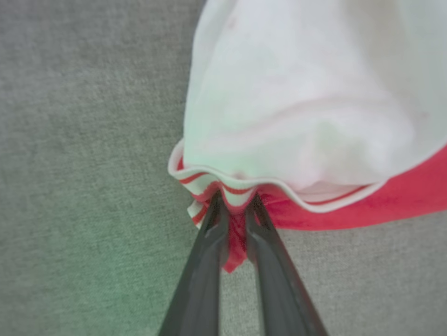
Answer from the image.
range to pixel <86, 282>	11.7cm
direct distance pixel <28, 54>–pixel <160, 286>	12.6cm
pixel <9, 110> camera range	10.4cm
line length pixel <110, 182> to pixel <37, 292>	6.6cm
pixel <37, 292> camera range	11.5cm
